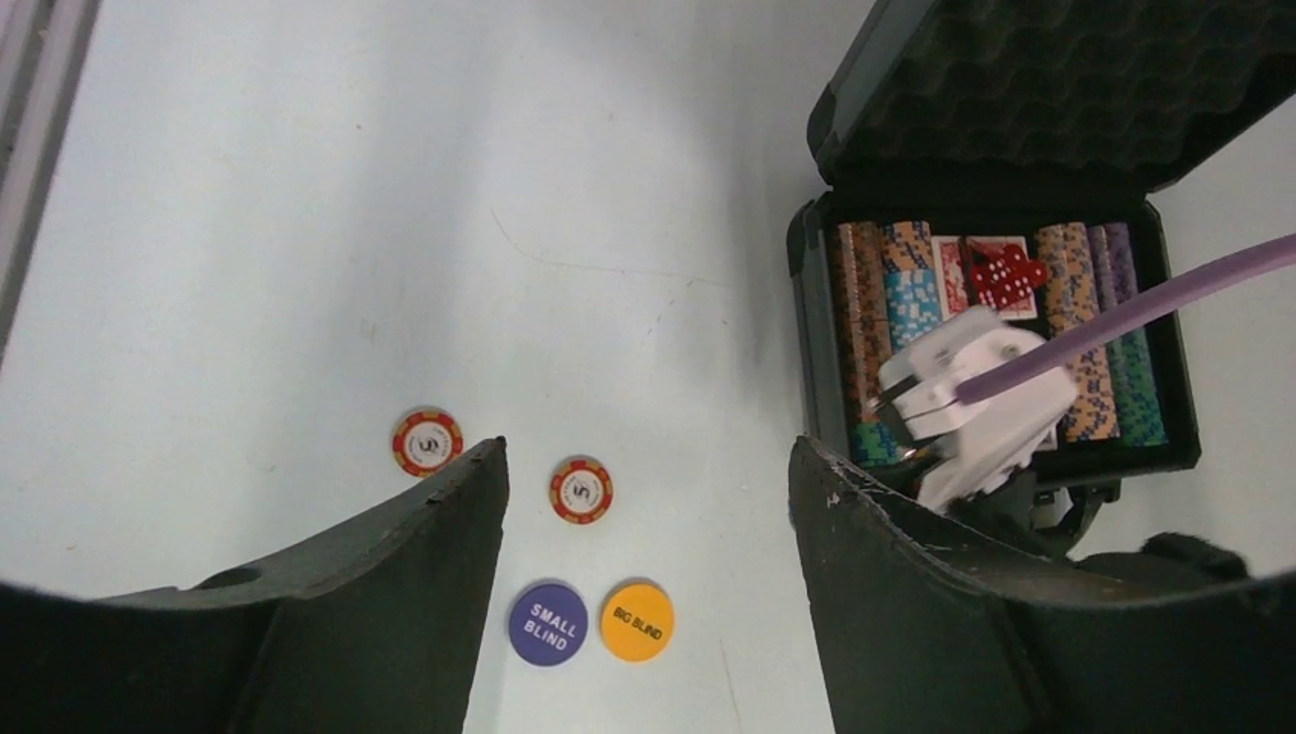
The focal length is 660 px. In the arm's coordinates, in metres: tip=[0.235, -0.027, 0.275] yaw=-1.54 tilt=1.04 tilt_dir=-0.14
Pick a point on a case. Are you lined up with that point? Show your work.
Case: pixel (1010, 113)
Going straight down, the gripper lands at: (529, 459)
Offset right in the picture: about 0.296 m
Offset up in the picture: about 0.224 m
Picture right, in the arm's axes = (cos(yaw), sin(yaw)) = (cos(-1.54), sin(-1.54)) = (0.031, -1.000)
Picture up, in the arm's axes = (-sin(yaw), cos(yaw)) = (1.000, 0.031)
Move = offset right * picture right + offset up * picture up = 0.296 * (0.031, -1.000) + 0.224 * (1.000, 0.031) = (0.233, -0.289) m
New position = tip + move = (0.235, -0.027) + (0.233, -0.289) = (0.468, -0.316) m
Distance to move = sqrt(0.233^2 + (-0.289)^2) = 0.371 m
Lined up (within 0.02 m)? 0.371 >= 0.02, so no
